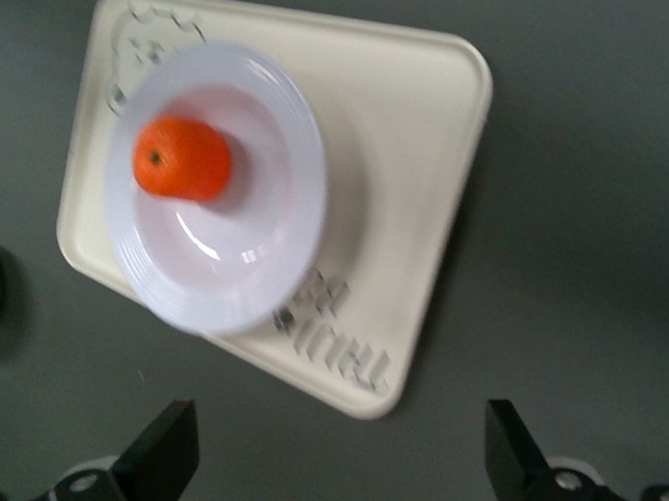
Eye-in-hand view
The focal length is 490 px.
<question>What's the z-distance of the surface at <298, 113> from the camera?
1) 37.5 cm 2) 12.7 cm 3) 21.8 cm 4) 64.6 cm</question>
<answer>1</answer>
<question>I'd like the distance from the camera to the surface at <607, 204>.
1) 123.4 cm 2) 58.9 cm 3) 258.3 cm 4) 28.1 cm</question>
<answer>4</answer>
<question>distance from camera to the surface at <550, 277>?
1) 29.8 cm 2) 61.5 cm</question>
<answer>1</answer>
<question>How far does the surface at <197, 442> lie from the point of view of this shot?
1) 15.5 cm 2) 23.8 cm 3) 36.6 cm</question>
<answer>1</answer>
<question>Can you estimate how far the surface at <653, 365> is from the surface at <550, 277>?
1) 1.8 cm 2) 7.6 cm 3) 2.9 cm 4) 4.6 cm</question>
<answer>2</answer>
